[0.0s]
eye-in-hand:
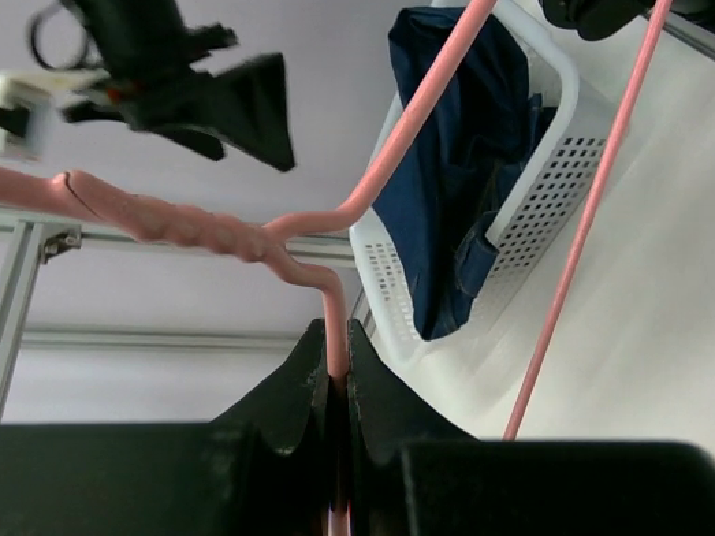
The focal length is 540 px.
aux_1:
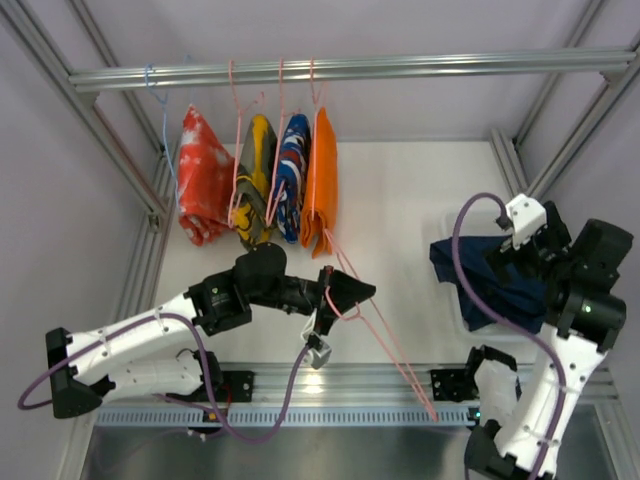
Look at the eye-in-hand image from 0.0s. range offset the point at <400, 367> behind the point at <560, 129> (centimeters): 19.1
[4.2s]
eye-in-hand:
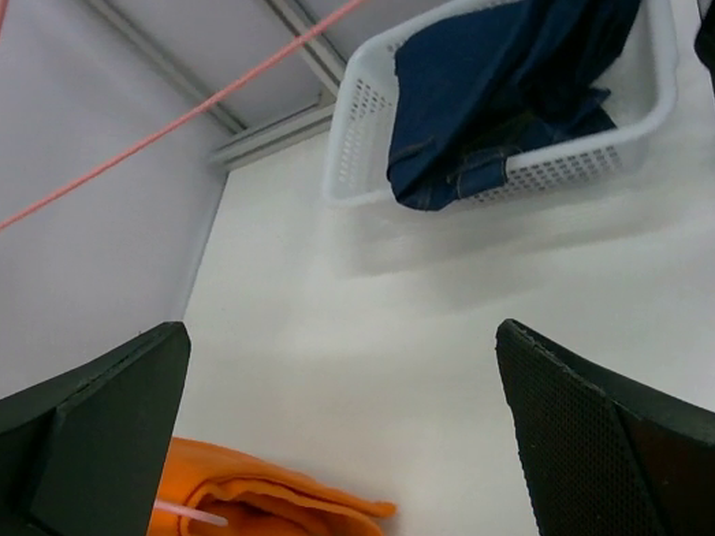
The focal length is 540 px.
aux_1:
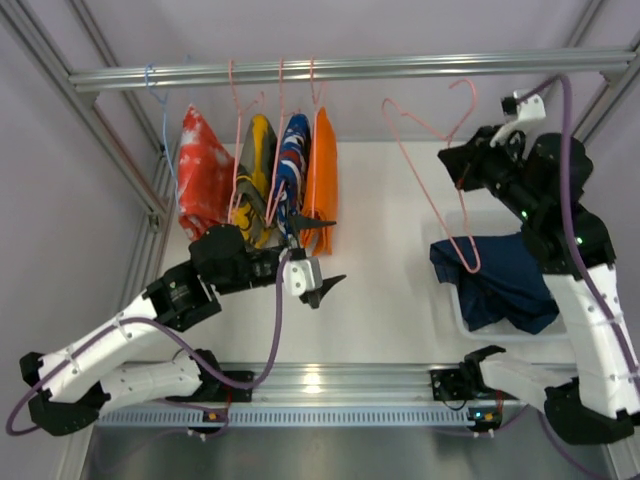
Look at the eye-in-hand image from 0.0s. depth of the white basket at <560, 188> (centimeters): 44.6
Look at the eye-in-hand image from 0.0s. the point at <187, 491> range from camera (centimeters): 3.1
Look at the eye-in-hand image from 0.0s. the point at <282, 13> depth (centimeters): 60.3
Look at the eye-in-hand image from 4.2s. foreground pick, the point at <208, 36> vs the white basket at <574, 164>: white basket at <574, 164>
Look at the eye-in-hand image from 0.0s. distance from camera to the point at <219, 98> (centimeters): 30.7
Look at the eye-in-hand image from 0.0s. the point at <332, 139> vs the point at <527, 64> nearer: point at <527, 64>
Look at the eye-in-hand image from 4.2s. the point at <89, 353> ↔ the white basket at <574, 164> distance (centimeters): 64.4
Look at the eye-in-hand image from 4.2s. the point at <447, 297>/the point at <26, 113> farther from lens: point at <26, 113>
